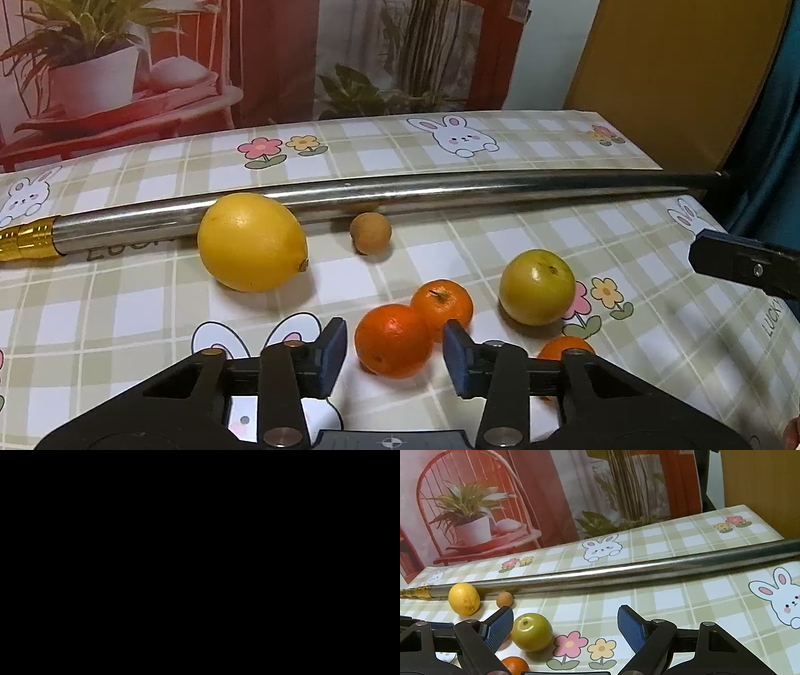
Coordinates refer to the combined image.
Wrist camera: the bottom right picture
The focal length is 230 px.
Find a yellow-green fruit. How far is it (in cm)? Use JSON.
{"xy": [532, 631], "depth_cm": 23.3}
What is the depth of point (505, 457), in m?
0.583
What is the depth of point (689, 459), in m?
0.515
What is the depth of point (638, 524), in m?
0.633
